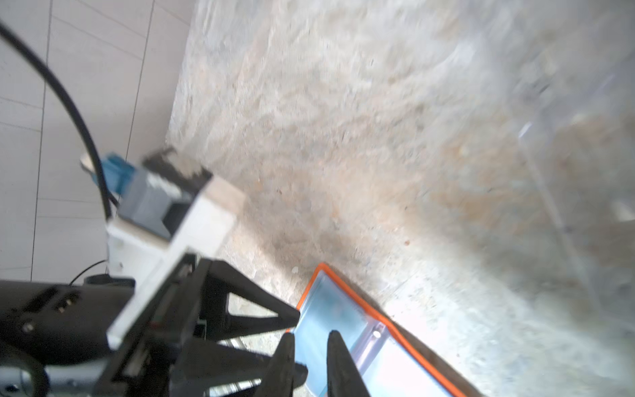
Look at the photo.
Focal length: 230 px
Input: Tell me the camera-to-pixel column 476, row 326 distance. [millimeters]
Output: Approximately 147 millimeters
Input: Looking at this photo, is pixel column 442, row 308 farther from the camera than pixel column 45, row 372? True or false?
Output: True
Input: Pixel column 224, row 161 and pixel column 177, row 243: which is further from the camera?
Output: Pixel column 224, row 161
